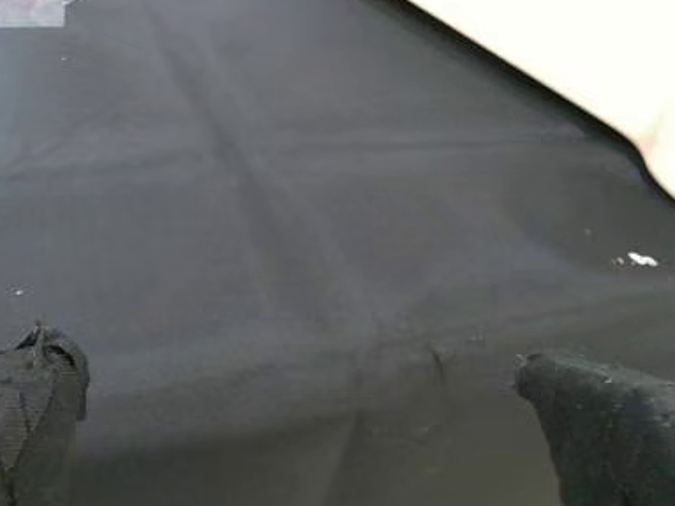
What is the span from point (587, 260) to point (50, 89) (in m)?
0.181

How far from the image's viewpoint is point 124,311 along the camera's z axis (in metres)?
0.173

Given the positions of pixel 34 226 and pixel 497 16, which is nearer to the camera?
pixel 34 226

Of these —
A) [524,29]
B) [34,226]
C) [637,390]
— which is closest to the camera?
[637,390]

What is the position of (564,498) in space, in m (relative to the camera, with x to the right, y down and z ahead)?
(0.029, 0.032, 0.095)

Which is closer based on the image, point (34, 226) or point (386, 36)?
point (34, 226)

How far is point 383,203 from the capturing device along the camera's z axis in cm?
22.9

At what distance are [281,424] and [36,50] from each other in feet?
0.510

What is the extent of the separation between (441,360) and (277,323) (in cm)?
4.6

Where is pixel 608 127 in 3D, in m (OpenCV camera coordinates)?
(0.107, -0.050, 0.299)

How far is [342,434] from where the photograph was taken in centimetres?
19.1

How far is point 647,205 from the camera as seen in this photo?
267 millimetres

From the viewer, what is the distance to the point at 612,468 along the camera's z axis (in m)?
0.084

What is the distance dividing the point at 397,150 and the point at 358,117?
0.80 inches

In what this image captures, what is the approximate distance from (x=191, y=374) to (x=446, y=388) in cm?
7.2

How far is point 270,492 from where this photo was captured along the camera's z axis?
192 millimetres

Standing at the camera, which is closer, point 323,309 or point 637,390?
point 637,390

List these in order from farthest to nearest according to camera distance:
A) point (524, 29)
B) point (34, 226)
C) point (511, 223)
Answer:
point (524, 29), point (511, 223), point (34, 226)

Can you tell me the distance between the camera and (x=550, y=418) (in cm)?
10.0

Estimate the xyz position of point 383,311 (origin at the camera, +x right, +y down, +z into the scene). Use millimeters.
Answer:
(12, 16, 199)

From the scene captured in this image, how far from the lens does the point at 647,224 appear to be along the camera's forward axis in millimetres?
260

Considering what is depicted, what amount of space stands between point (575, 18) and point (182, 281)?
0.197m

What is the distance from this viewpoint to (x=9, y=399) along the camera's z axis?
0.075 m
